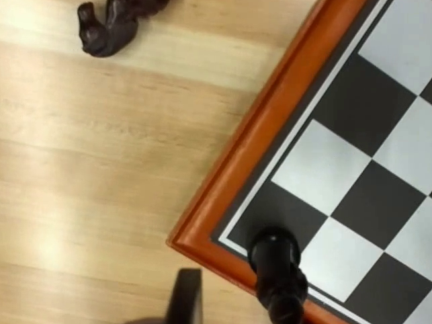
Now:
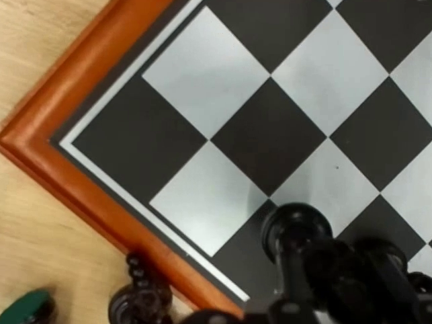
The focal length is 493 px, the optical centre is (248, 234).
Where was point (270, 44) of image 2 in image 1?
[368, 135]
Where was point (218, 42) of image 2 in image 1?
[326, 143]
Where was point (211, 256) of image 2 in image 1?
[343, 302]
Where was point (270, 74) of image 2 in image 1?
[371, 158]
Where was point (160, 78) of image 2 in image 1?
[285, 179]
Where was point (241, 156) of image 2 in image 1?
[356, 223]
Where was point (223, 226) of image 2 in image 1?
[350, 279]
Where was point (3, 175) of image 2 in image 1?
[177, 262]
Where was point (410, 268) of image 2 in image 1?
out of view
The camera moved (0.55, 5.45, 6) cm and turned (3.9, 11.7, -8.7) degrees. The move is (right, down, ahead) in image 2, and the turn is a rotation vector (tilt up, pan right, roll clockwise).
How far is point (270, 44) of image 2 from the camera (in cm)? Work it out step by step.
Same point in image 1: (368, 135)
Lens distortion: small
Corrected for the turn = (368, 135) rotated by (-3.9, -11.7, 8.7) degrees = (275, 183)
Shift in y = 183 - 44 = 139 px
Pixels from centre = 183 - 234 = -51 px
Depth = (focal length * move down - pixels from centre * move ahead) / shift = (493 * 5.45 - (-51) * 6) / 139 = (2686.85 - (-306)) / 139 = 2992.85 / 139 = 21.5 cm
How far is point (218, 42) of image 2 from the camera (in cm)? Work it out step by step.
Same point in image 1: (326, 143)
Lens distortion: small
Corrected for the turn = (326, 143) rotated by (-3.9, -11.7, 8.7) degrees = (235, 183)
Shift in y = 183 - 42 = 141 px
Pixels from centre = 183 - 234 = -51 px
Depth = (focal length * move down - pixels from centre * move ahead) / shift = (493 * 5.45 - (-51) * 6) / 141 = (2686.85 - (-306)) / 141 = 2992.85 / 141 = 21.2 cm
